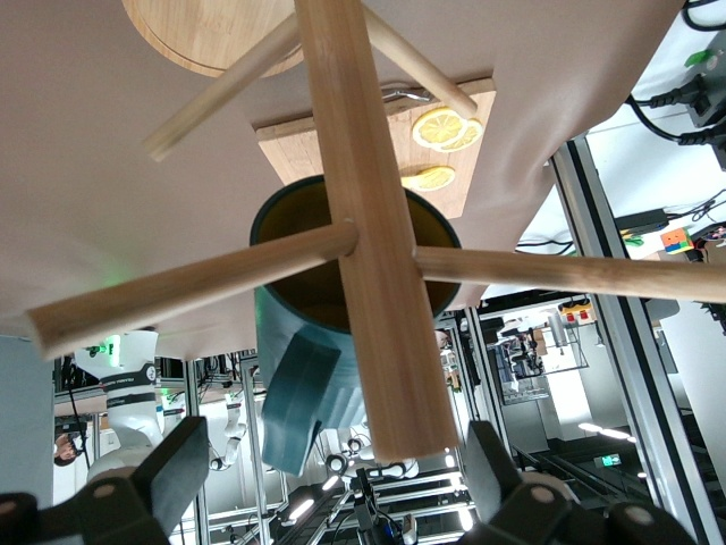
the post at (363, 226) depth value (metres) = 0.128
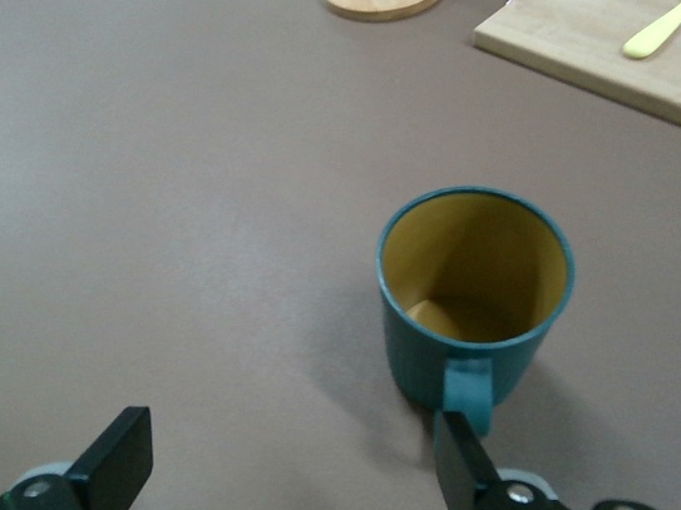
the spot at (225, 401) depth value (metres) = 0.280
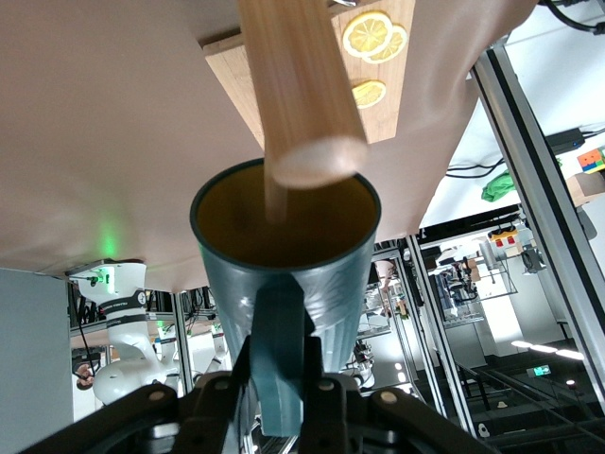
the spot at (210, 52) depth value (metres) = 0.403
